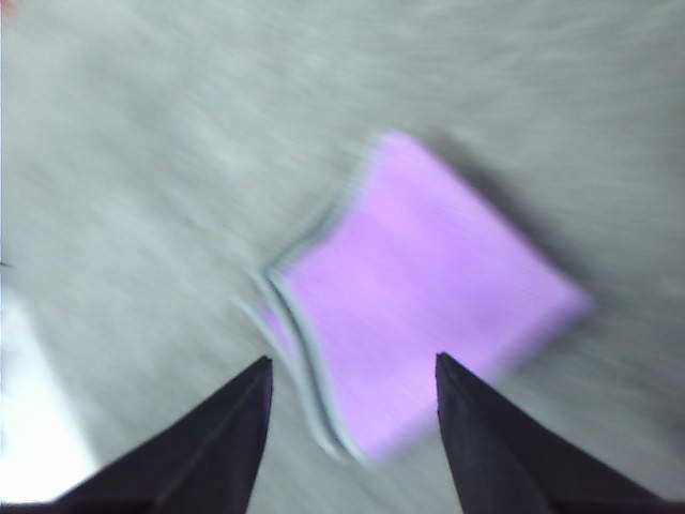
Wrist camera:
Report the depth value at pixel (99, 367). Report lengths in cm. 33.3 cm.
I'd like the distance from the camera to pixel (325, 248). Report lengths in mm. I'd estimate 266 mm.
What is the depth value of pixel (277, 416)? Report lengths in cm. The depth is 26.5 cm.
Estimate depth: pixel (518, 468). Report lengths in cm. The camera is 7.5 cm from pixel (518, 468).
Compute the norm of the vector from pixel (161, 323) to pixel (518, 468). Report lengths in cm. Approximately 28.7 cm.
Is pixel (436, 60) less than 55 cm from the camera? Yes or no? Yes.
